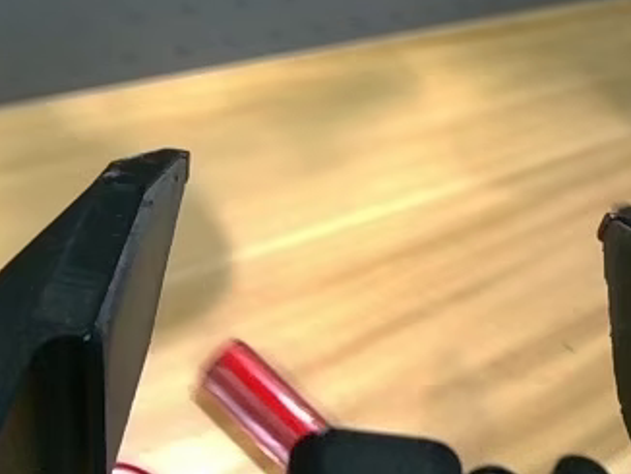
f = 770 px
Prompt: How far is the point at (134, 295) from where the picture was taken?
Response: 97 mm

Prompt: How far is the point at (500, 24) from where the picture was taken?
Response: 450 mm

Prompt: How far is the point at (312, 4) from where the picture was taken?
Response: 355 mm

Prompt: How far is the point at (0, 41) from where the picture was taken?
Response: 287 mm

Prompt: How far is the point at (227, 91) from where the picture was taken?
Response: 365 mm

